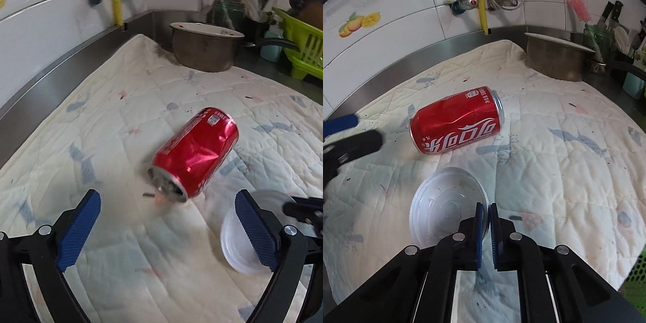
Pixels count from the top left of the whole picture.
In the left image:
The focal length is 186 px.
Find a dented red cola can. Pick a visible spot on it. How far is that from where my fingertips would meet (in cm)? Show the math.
Where the fingertips would meet: at (167, 189), depth ≈ 13.1 cm
Dented red cola can: at (193, 154), depth ≈ 18.1 cm
Forward = object depth - fingertip depth = 18.1 - 13.1 = 5.0 cm
Right of the fingertips ≈ 2.5 cm
Down from the fingertips ≈ -2.2 cm
Distance = sqrt(forward^2 + right^2 + down^2) = sqrt(5.0^2 + 2.5^2 + (-2.2)^2) = 6.0 cm
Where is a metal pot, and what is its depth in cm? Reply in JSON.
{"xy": [205, 46], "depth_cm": 36.2}
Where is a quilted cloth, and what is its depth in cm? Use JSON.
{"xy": [112, 133], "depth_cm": 28.2}
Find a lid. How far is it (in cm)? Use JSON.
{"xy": [235, 244], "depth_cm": 15.7}
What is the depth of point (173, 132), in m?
0.28
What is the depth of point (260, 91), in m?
0.36
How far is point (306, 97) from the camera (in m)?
0.35
